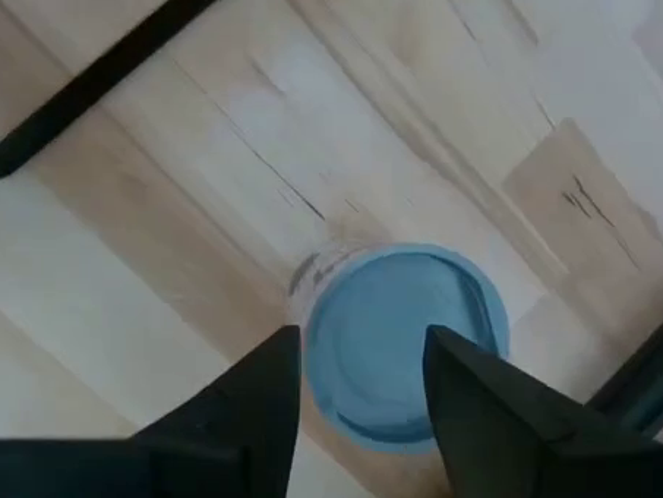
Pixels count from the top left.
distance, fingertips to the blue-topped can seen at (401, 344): 1.5 inches
